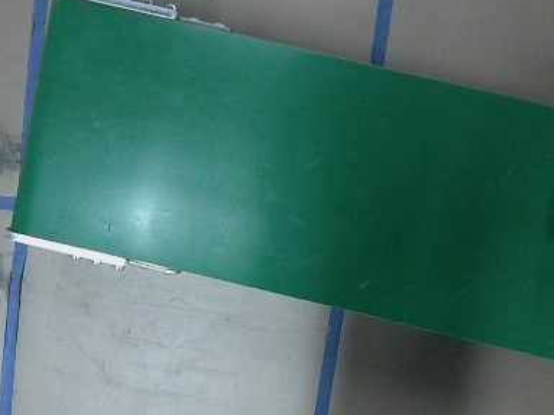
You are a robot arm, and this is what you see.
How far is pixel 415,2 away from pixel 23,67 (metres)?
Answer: The distance is about 0.284 m.
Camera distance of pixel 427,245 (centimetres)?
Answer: Approximately 41.7 cm.
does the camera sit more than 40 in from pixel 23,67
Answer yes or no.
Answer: No.
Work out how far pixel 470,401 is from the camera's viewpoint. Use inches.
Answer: Close to 19.4 in.
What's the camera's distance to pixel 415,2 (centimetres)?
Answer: Depth: 47.9 cm.
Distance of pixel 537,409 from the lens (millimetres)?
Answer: Maybe 490 mm.
